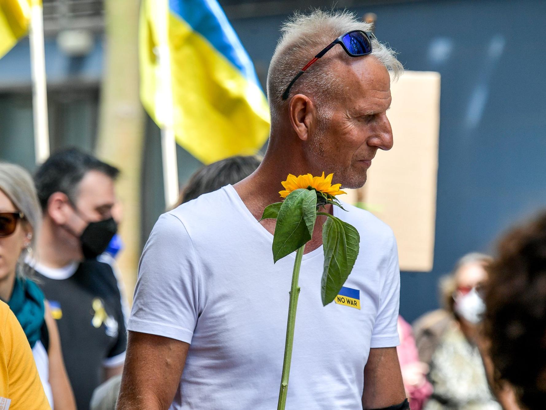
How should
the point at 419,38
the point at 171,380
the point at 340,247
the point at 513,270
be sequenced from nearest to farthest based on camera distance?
the point at 513,270 < the point at 340,247 < the point at 171,380 < the point at 419,38

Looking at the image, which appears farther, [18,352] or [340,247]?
[18,352]

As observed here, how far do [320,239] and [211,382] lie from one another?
1.70ft

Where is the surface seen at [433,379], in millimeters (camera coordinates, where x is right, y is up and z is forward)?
(959, -1036, 8520)

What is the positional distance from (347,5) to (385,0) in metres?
0.52

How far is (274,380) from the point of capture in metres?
3.33

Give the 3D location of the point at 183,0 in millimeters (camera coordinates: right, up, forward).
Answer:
(-622, 1416, 9932)

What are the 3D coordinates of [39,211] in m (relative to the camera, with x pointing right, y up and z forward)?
(-0.91, -0.02, 5.57)

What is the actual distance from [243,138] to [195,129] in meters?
0.34

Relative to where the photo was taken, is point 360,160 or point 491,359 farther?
point 360,160

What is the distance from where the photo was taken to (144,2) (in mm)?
9831

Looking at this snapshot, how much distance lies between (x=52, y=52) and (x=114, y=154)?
498 cm

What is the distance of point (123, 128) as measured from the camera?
13082 mm

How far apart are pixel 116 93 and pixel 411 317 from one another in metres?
3.56

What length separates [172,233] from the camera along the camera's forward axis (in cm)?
340

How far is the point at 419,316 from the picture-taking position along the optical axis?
13824mm

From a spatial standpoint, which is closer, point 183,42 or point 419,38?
point 183,42

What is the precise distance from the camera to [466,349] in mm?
8504

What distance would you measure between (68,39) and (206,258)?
14294 millimetres

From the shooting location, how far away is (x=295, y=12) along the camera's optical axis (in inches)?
154

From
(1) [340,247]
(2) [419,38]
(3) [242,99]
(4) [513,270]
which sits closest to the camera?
(4) [513,270]

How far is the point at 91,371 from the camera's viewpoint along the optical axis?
671 centimetres

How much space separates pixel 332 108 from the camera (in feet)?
11.7
